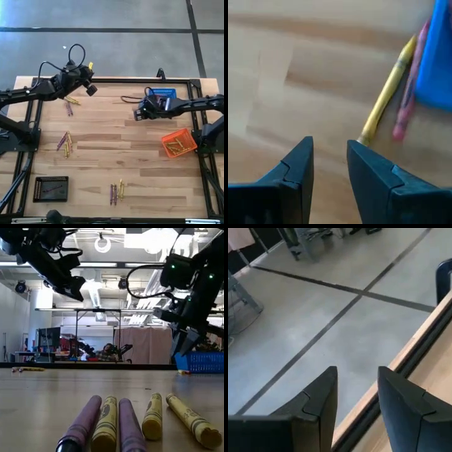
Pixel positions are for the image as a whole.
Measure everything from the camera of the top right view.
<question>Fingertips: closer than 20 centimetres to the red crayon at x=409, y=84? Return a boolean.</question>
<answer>True</answer>
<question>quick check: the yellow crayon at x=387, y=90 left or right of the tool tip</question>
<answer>It's right for the yellow crayon at x=387, y=90.</answer>
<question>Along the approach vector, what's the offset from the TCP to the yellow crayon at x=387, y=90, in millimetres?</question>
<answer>47 millimetres or so.</answer>
